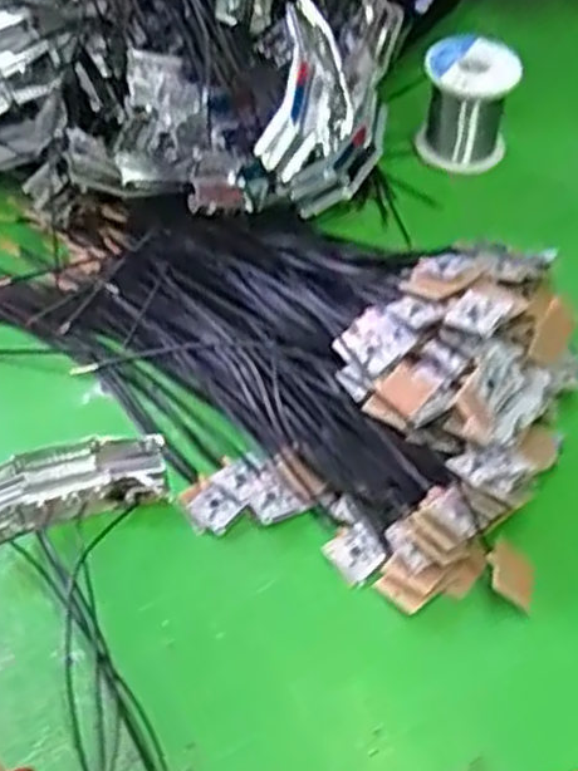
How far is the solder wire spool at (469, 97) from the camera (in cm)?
61.7
